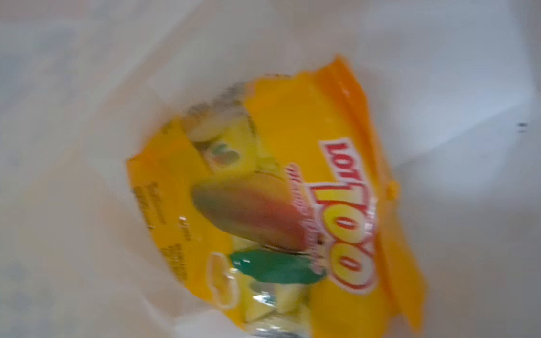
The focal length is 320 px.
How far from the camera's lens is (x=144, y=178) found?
0.21 meters

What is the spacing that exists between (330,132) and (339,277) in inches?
2.59

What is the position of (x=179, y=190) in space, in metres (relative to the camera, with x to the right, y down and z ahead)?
(-0.063, 0.014, 0.209)

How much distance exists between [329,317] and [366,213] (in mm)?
55

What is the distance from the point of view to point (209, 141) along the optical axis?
0.19 metres

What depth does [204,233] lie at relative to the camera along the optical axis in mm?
207

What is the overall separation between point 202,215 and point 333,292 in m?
0.09

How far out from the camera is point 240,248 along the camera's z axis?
0.645ft

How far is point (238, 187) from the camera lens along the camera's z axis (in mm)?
189

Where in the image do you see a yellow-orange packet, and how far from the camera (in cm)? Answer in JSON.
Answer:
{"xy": [279, 213], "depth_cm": 17.8}

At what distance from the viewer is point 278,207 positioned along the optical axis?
17.7 cm

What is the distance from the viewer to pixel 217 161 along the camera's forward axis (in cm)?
19.3

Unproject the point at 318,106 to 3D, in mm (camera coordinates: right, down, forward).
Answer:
(19, -25, 151)

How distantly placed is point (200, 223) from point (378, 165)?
112mm

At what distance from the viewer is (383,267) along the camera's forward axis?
0.16 m
